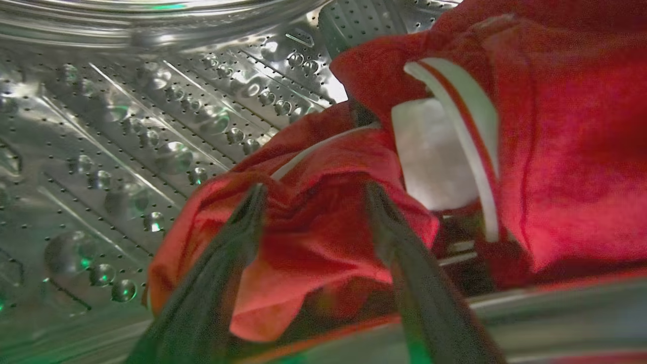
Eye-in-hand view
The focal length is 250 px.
Relative to the camera, pixel (581,143) sits at a depth of 7.6 centimetres.
A straight line from pixel (595,160) to pixel (596,86) would be 2.3 centimetres long.
From the lens, pixel (596,86) is about 7.2 centimetres away.
The camera is separated from pixel (597,100) by 7.2 centimetres.
Along the camera's viewing axis, pixel (595,160) is 7.5 centimetres out.
From the viewpoint of this photo, pixel (552,180) is 8.2 centimetres away.
